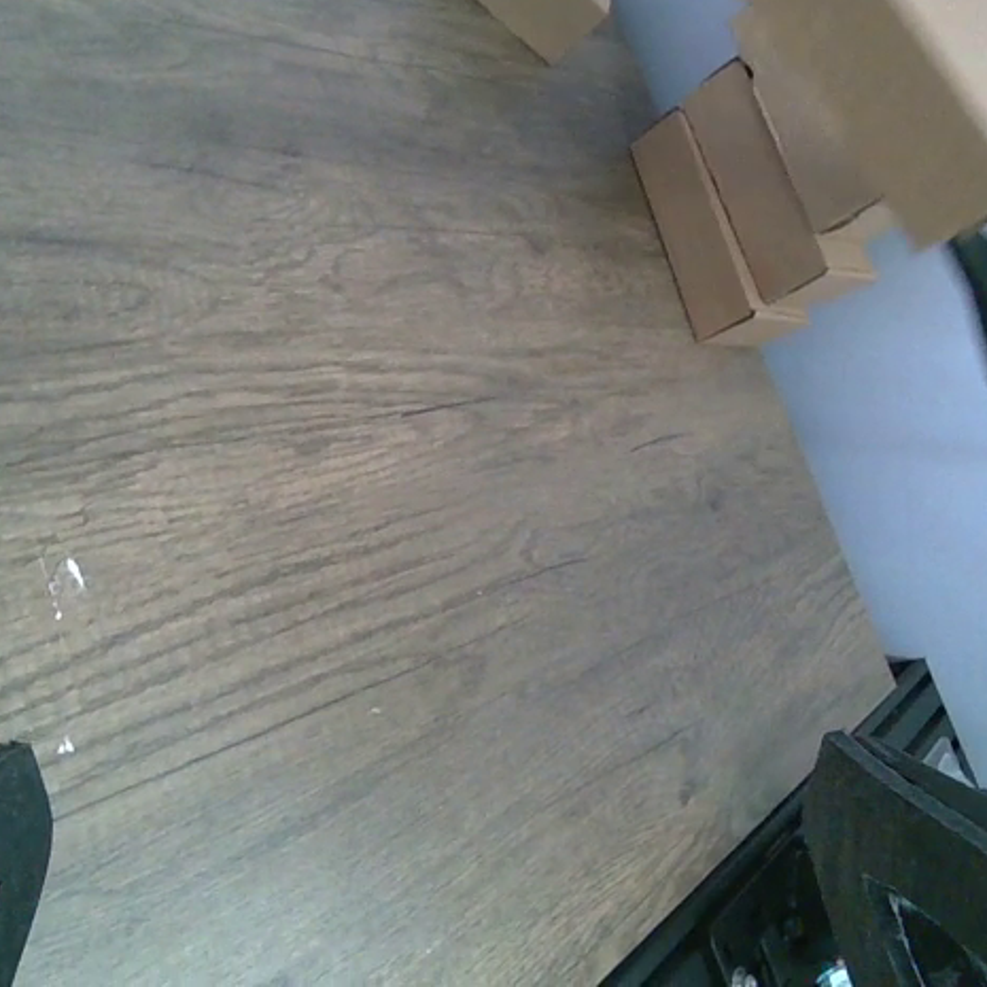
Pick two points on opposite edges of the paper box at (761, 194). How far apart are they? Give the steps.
Actual span ~ 19.0 cm
Opposite edges: (696, 92), (827, 298)
Span in pixels = sqrt((827 - 696)**2 + (298 - 92)**2) = 244 px
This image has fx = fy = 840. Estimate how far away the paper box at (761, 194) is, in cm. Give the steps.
Distance from the camera = focal length * actual span / span in pixels = 840 * 19.0 / 244 = 65.4 cm
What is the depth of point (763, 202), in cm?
62.3
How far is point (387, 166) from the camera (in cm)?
49.7
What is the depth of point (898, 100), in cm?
34.6
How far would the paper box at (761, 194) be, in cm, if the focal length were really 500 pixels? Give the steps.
Distance from the camera = focal length * actual span / span in pixels = 500 * 19.0 / 244 = 38.9 cm
